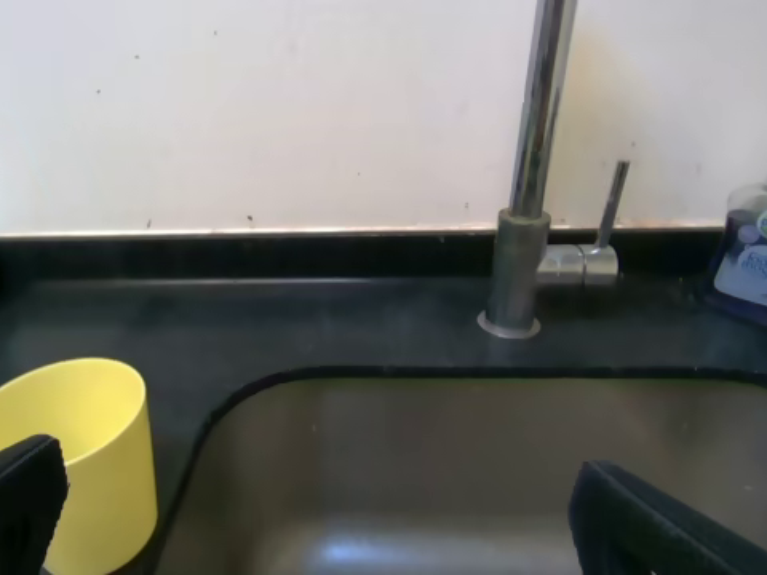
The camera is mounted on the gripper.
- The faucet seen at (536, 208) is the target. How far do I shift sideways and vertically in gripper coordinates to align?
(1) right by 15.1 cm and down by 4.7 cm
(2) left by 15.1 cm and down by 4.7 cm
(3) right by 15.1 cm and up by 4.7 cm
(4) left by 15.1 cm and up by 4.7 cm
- (1)
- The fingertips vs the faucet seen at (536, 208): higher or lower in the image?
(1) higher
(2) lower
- (2)
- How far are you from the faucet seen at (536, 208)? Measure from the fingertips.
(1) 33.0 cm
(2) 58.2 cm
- (1)
